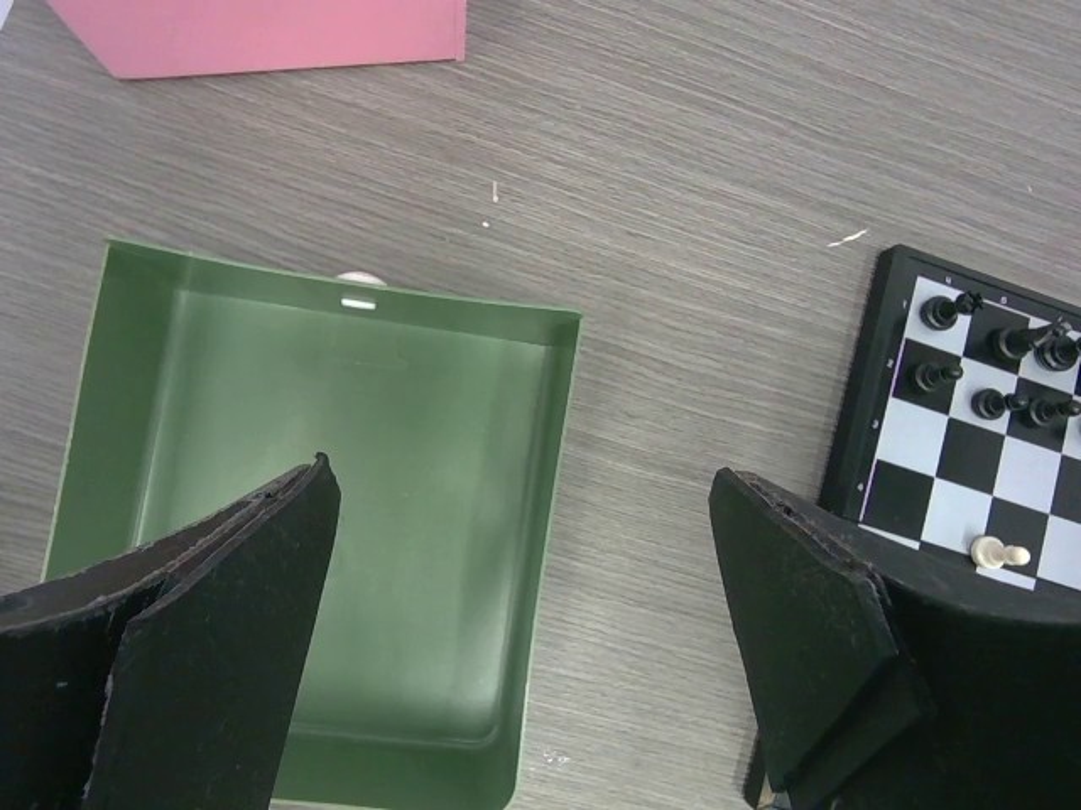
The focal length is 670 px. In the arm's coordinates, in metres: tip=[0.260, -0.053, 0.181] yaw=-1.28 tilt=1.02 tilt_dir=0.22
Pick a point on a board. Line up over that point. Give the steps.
Board: at (929, 473)
Where the gripper would land: (487, 497)
Gap right in the image ≈ 0.214 m
Gap up in the image ≈ 0.012 m
Image right, in the arm's axes = (cos(yaw), sin(yaw)) = (cos(-1.28), sin(-1.28)) = (0.287, -0.958)
Image up, in the arm's axes = (-sin(yaw), cos(yaw)) = (0.958, 0.287)
Move = gap right · image right + gap up · image up = 0.214 · (0.287, -0.958) + 0.012 · (0.958, 0.287) = (0.073, -0.202) m
Goal = tip + move = (0.260, -0.053) + (0.073, -0.202) = (0.333, -0.255) m
Length of the move = √(0.073² + (-0.202)²) = 0.215 m
Lined up to begin with (within 0.02 m)? 0.215 ≥ 0.02, so no
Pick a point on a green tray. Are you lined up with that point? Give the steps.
Green tray: at (227, 370)
Where the gripper would land: (487, 497)
Gap right in the image ≈ -0.121 m
Gap up in the image ≈ 0.057 m
Image right, in the arm's axes = (cos(yaw), sin(yaw)) = (cos(-1.28), sin(-1.28)) = (0.287, -0.958)
Image up, in the arm's axes = (-sin(yaw), cos(yaw)) = (0.958, 0.287)
Move = gap right · image right + gap up · image up = -0.121 · (0.287, -0.958) + 0.057 · (0.958, 0.287) = (0.020, 0.132) m
Goal = tip + move = (0.260, -0.053) + (0.020, 0.132) = (0.280, 0.079) m
Length of the move = √(0.020² + 0.132²) = 0.134 m
Lined up (within 0.02 m)? 0.134 ≥ 0.02, so no
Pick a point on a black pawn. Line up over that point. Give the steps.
Black pawn: at (939, 313)
Where the gripper would land: (487, 497)
Gap right in the image ≈ 0.220 m
Gap up in the image ≈ 0.091 m
Image right, in the arm's axes = (cos(yaw), sin(yaw)) = (cos(-1.28), sin(-1.28)) = (0.287, -0.958)
Image up, in the arm's axes = (-sin(yaw), cos(yaw)) = (0.958, 0.287)
Move = gap right · image right + gap up · image up = 0.220 · (0.287, -0.958) + 0.091 · (0.958, 0.287) = (0.150, -0.185) m
Goal = tip + move = (0.260, -0.053) + (0.150, -0.185) = (0.410, -0.238) m
Length of the move = √(0.150² + (-0.185)²) = 0.238 m
Lined up to begin with (within 0.02 m)? 0.238 ≥ 0.02, so no
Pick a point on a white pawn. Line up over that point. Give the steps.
White pawn: at (988, 552)
Where the gripper would land: (487, 497)
Gap right in the image ≈ 0.237 m
Gap up in the image ≈ -0.026 m
Image right, in the arm's axes = (cos(yaw), sin(yaw)) = (cos(-1.28), sin(-1.28)) = (0.287, -0.958)
Image up, in the arm's axes = (-sin(yaw), cos(yaw)) = (0.958, 0.287)
Move = gap right · image right + gap up · image up = 0.237 · (0.287, -0.958) + (-0.026) · (0.958, 0.287) = (0.043, -0.235) m
Goal = tip + move = (0.260, -0.053) + (0.043, -0.235) = (0.303, -0.288) m
Length of the move = √(0.043² + (-0.235)²) = 0.239 m
Lined up to begin with (within 0.02 m)? 0.239 ≥ 0.02, so no
